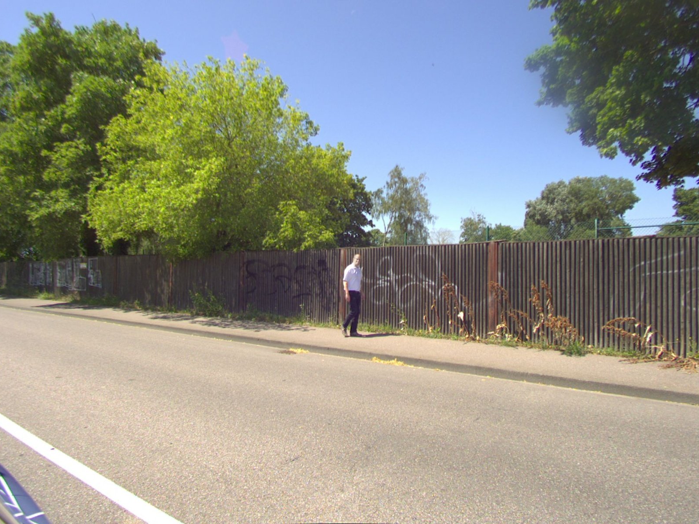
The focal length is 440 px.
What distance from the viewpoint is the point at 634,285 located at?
25.6ft

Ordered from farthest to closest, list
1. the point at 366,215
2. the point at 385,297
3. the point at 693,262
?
the point at 366,215 → the point at 385,297 → the point at 693,262

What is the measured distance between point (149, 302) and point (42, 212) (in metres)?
6.81

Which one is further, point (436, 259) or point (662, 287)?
point (436, 259)

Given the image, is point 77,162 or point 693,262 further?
point 77,162

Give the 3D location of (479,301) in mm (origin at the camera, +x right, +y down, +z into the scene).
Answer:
(2793, 832, 9353)

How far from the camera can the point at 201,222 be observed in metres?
12.9

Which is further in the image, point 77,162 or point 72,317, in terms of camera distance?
point 77,162

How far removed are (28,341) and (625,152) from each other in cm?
1905

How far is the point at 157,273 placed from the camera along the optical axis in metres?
16.7

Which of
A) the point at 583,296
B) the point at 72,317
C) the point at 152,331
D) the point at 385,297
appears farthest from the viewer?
the point at 72,317

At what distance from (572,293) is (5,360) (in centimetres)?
1035

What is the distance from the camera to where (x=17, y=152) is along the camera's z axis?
1706 cm

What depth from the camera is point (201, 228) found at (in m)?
13.0

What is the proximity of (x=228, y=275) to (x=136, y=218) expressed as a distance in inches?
129

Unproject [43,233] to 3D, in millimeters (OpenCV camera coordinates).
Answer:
(-13915, -1240, 19672)

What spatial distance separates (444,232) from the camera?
1534 cm

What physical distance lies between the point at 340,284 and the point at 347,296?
0.38 metres

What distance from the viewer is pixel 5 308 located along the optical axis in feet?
61.9

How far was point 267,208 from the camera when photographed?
1555 cm

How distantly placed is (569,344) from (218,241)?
10847 millimetres

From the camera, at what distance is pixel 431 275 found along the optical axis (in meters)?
10.1

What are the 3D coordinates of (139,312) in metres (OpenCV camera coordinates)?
(-7.70, 1.80, 15.89)
